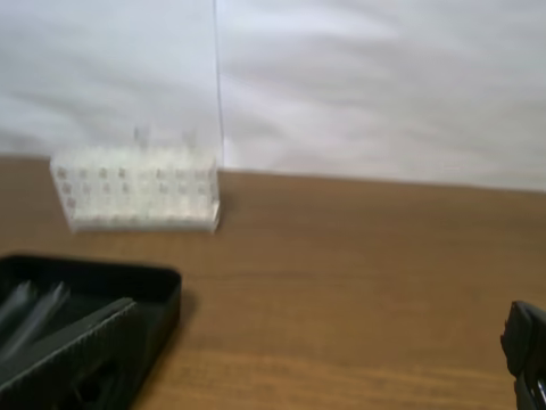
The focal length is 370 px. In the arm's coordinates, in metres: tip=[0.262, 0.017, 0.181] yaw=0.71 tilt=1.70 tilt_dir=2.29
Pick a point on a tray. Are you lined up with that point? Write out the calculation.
Tray: at (76, 271)
Going straight down, the gripper lands: below the picture
Offset right in the picture ≈ -0.241 m
Offset up in the picture ≈ 0.192 m
Picture right, in the arm's axes = (cos(yaw), sin(yaw)) = (cos(0.71), sin(0.71)) = (0.758, 0.652)
Picture up, in the arm's axes = (-sin(yaw), cos(yaw)) = (-0.652, 0.758)
Move = offset right * picture right + offset up * picture up = -0.241 * (0.758, 0.652) + 0.192 * (-0.652, 0.758) = (-0.308, -0.012) m
Target = tip + move = (0.262, 0.017) + (-0.308, -0.012) = (-0.046, 0.005) m
Length of the move = sqrt((-0.308)^2 + (-0.012)^2) = 0.308 m
Lined up (within 0.02 m)? 0.308 >= 0.02, so no
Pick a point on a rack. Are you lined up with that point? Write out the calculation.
Rack: at (135, 188)
Going straight down, the gripper lands: below the picture
Offset right in the picture ≈ -0.245 m
Offset up in the picture ≈ 0.318 m
Picture right, in the arm's axes = (cos(yaw), sin(yaw)) = (cos(0.71), sin(0.71)) = (0.758, 0.652)
Picture up, in the arm's axes = (-sin(yaw), cos(yaw)) = (-0.652, 0.758)
Move = offset right * picture right + offset up * picture up = -0.245 * (0.758, 0.652) + 0.318 * (-0.652, 0.758) = (-0.393, 0.081) m
Target = tip + move = (0.262, 0.017) + (-0.393, 0.081) = (-0.131, 0.098) m
Length of the move = sqrt((-0.393)^2 + 0.081^2) = 0.401 m
Lined up (within 0.02 m)? 0.401 >= 0.02, so no
